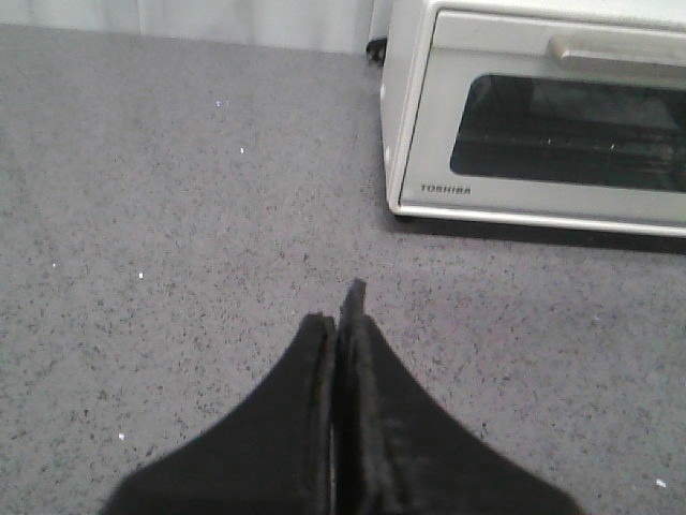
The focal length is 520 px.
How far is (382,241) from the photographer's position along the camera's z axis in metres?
0.446

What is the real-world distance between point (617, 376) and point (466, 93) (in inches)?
8.59

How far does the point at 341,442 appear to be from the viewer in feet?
0.318

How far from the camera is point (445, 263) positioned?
1.417ft

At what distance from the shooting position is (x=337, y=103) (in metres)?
0.624

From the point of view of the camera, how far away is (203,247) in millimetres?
423

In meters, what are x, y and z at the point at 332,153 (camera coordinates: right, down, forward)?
(-0.011, -0.082, 0.542)

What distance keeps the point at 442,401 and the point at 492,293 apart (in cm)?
10.9

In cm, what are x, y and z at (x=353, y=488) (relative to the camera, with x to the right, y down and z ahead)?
(0.1, 3.7, 7.7)

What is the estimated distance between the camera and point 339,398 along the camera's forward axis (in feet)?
0.351

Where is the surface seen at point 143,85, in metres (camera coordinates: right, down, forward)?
(-0.235, -0.173, 0.619)

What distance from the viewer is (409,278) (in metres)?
0.416

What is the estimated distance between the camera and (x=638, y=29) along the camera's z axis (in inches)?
12.91

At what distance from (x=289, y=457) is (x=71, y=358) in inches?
12.89

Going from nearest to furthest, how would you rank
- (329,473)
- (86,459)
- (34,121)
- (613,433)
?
(329,473) → (86,459) → (613,433) → (34,121)

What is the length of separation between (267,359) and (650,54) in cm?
30.9

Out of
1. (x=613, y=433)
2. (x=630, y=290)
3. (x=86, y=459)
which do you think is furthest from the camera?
(x=630, y=290)

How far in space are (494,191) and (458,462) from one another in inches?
14.85

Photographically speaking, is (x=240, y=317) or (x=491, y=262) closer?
(x=240, y=317)

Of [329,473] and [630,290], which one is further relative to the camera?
[630,290]

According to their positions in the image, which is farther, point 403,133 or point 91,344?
point 403,133

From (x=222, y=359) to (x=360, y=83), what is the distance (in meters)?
0.438

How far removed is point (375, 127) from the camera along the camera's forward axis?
59.1 centimetres
